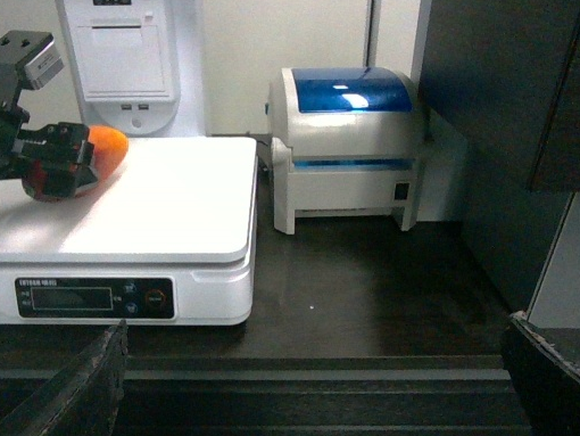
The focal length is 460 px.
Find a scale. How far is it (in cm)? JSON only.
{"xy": [138, 274], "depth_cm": 37.0}
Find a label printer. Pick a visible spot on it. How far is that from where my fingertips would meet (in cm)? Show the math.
Where the fingertips would meet: pixel (307, 337), depth ≈ 10.1 cm
Label printer: pixel (347, 126), depth ≈ 49.9 cm
Ahead = object depth - fingertip depth = 49.9 - 10.1 = 39.8 cm
Right of the fingertips ≈ 7.9 cm
Down from the fingertips ≈ -13.9 cm
Distance = √(ahead² + right² + down²) = √(39.8² + 7.9² + (-13.9)²) = 42.9 cm
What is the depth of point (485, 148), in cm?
34.7
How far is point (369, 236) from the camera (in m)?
0.56
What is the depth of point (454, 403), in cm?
41.5
